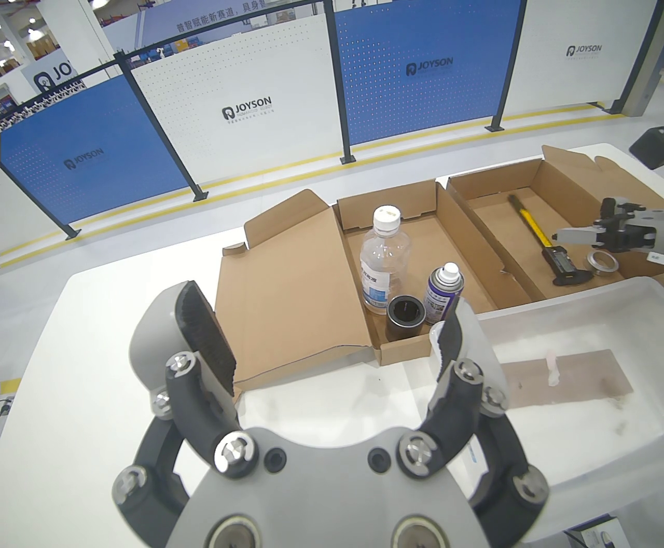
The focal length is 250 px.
Seen from the camera, pixel (414, 330) lies at a depth of 0.32 m.
Seen from the camera, pixel (516, 148) lies at a depth of 2.01 m.
Seen from the camera, pixel (160, 87) lies at a depth of 1.73 m.
